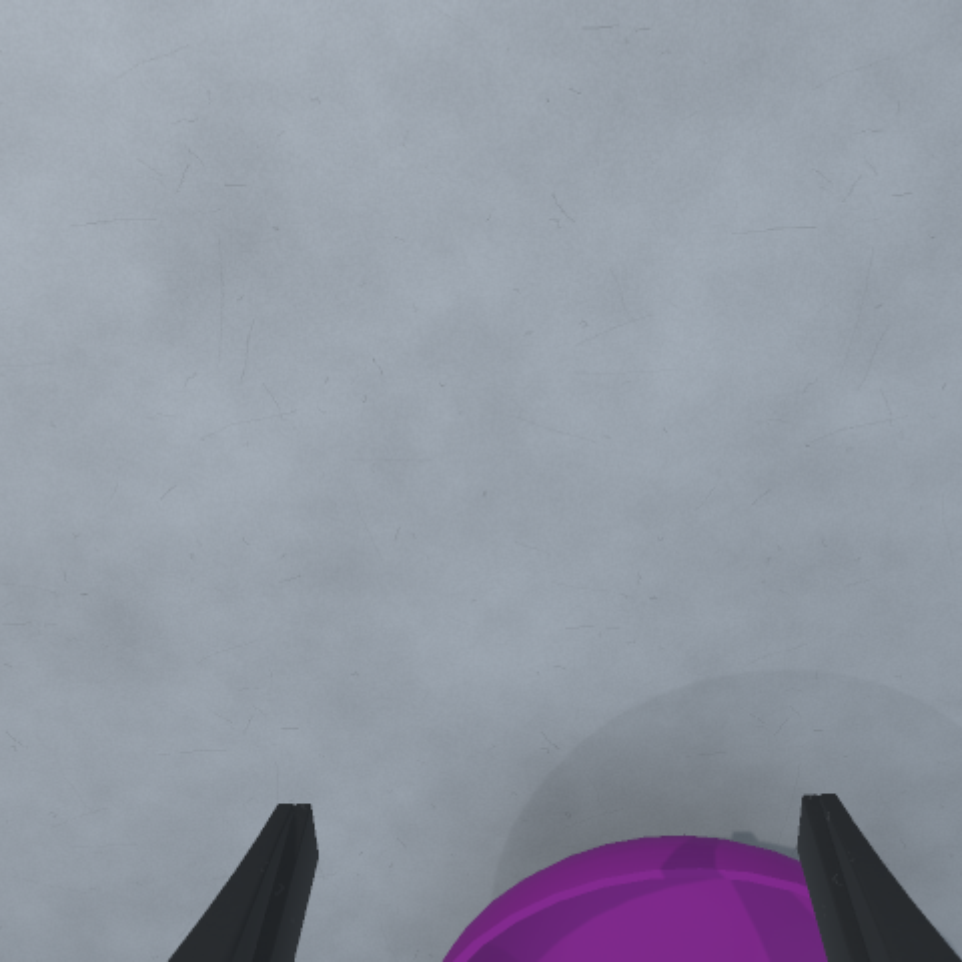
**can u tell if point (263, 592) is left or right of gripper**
left

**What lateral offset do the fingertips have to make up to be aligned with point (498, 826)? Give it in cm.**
left: 1.6 cm

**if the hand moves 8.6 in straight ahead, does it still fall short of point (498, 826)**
no

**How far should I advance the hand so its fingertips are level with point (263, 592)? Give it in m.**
0.140 m

